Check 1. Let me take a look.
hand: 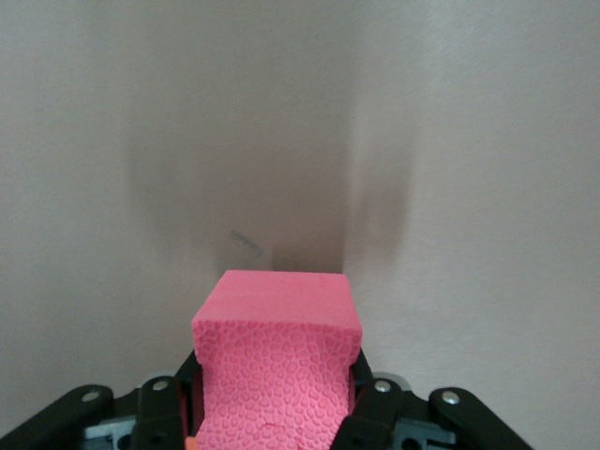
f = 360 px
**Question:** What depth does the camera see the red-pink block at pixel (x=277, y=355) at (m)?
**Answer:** 0.125 meters

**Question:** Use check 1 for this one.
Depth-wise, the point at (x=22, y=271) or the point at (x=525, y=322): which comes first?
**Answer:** The point at (x=525, y=322)

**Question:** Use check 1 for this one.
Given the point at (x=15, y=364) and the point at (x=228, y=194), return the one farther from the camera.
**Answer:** The point at (x=15, y=364)

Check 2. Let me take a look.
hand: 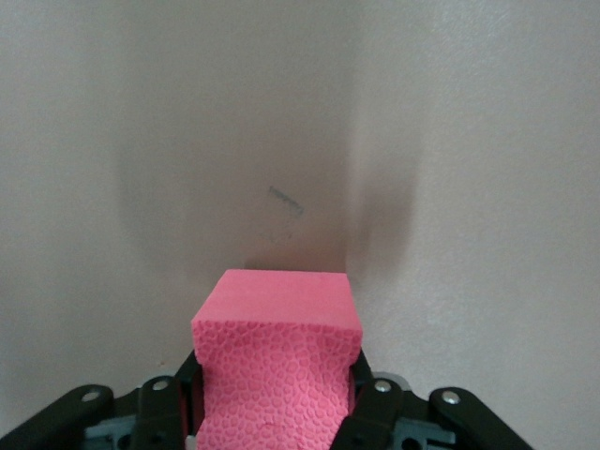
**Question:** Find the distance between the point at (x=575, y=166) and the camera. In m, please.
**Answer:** 0.156 meters

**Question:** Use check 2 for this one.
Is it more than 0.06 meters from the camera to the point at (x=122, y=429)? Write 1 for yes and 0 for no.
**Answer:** 1

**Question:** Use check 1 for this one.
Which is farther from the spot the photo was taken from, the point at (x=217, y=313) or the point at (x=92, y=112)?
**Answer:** The point at (x=92, y=112)

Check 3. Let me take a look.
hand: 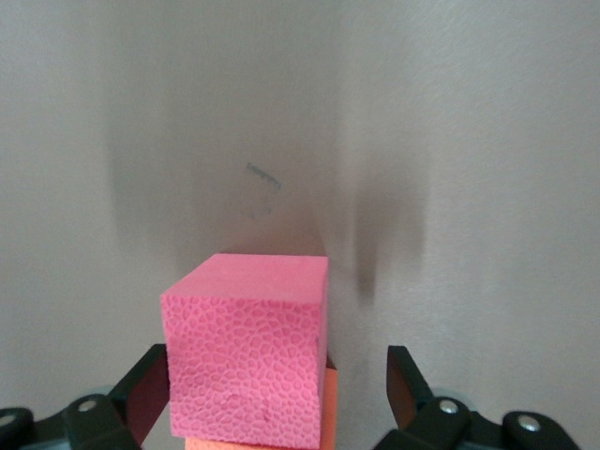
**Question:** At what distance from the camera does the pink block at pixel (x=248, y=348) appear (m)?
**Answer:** 0.130 meters

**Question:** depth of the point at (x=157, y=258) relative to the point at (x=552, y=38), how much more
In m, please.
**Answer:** 0.042 meters

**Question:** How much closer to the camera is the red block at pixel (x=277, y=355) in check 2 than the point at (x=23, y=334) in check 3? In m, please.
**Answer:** 0.090 meters

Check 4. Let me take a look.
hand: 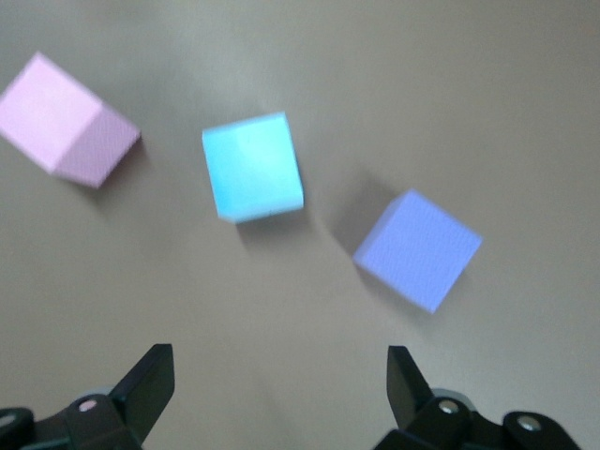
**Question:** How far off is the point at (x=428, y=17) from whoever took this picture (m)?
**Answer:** 0.317 meters

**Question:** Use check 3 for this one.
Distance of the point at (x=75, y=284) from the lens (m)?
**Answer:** 0.204 meters

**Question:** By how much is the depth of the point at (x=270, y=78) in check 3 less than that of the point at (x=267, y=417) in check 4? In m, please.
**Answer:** 0.129 meters

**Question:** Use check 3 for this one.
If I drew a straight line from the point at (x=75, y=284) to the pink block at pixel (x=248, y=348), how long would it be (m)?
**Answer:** 0.133 meters

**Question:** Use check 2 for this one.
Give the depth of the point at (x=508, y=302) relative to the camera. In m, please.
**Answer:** 0.171 meters

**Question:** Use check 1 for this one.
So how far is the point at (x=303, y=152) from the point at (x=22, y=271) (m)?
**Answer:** 0.184 meters

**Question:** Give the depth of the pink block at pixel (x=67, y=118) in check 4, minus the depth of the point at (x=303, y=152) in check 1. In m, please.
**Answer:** 0.073 meters

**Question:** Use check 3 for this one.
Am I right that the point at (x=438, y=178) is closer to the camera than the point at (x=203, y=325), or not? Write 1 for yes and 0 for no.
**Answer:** 0

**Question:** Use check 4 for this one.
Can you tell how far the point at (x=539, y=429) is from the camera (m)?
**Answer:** 0.092 meters

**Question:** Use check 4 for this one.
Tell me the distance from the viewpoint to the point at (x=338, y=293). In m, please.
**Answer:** 0.305 meters

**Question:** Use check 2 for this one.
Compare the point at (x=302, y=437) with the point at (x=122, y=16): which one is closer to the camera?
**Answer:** The point at (x=302, y=437)

